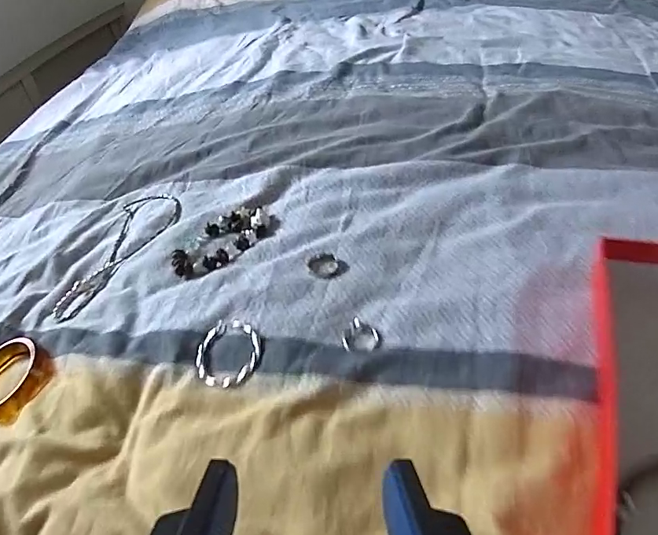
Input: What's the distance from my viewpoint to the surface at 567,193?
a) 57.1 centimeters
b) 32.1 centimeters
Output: b) 32.1 centimeters
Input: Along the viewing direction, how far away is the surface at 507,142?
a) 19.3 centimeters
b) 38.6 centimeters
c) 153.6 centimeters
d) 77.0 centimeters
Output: b) 38.6 centimeters
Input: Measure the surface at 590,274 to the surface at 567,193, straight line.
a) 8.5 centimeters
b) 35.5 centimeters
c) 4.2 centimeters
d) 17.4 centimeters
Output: a) 8.5 centimeters
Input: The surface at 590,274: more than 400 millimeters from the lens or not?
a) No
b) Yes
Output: a) No
